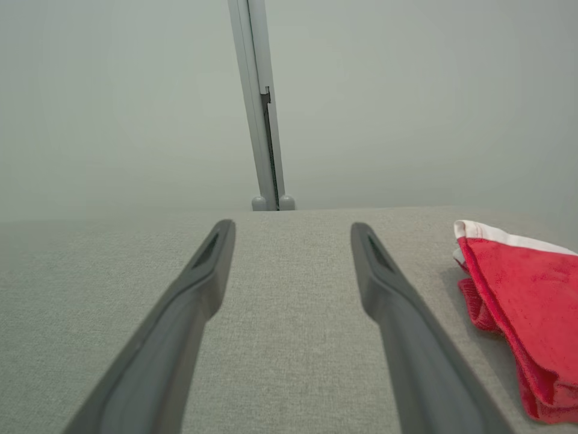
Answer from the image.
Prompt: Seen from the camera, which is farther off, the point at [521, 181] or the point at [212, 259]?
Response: the point at [521, 181]

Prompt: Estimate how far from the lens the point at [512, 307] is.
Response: 21.4 centimetres

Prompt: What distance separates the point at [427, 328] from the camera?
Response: 6.5 centimetres

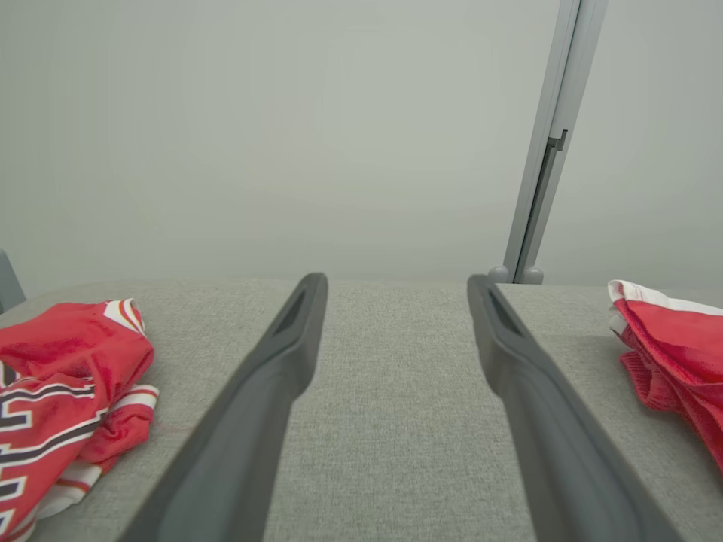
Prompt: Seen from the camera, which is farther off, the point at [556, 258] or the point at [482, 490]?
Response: the point at [556, 258]

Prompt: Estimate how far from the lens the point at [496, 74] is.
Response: 54.5 centimetres

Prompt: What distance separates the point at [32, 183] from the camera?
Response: 68.9 centimetres

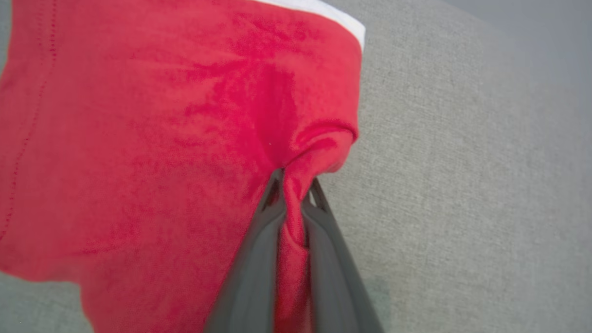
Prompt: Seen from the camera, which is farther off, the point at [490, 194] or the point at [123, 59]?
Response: the point at [490, 194]

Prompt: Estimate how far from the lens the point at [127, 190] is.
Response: 12.4 centimetres

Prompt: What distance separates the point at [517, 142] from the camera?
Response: 18.4 centimetres

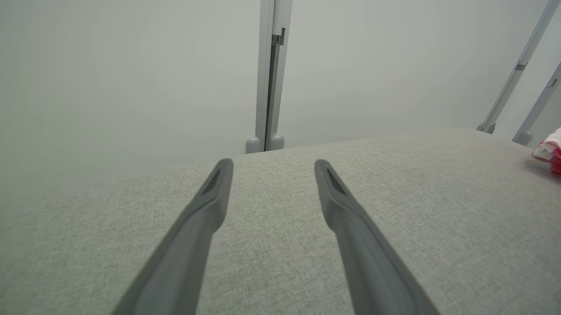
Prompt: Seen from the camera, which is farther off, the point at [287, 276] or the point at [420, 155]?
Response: the point at [420, 155]

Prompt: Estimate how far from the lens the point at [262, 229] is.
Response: 17.4 centimetres

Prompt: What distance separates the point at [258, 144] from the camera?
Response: 58.4 centimetres

